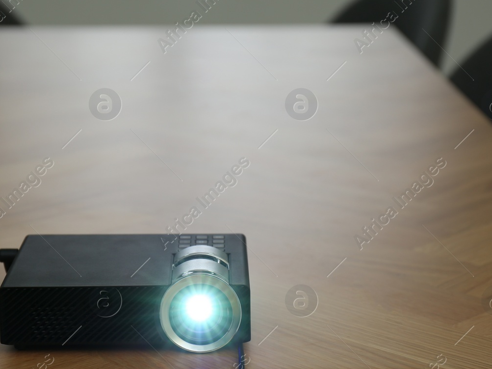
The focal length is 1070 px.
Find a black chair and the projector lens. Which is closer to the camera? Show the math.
Black chair: at (408, 12), depth ≈ 282.4 cm
Projector lens: at (200, 312), depth ≈ 94.5 cm
Compare the depths: 94.5 < 282.4
Closer to the camera: projector lens
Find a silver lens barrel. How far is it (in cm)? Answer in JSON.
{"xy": [196, 280], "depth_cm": 92.1}
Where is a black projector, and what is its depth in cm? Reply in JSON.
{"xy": [125, 290], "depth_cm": 93.1}
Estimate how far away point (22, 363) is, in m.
0.955
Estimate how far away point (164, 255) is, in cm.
98.6
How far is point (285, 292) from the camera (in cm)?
107.0
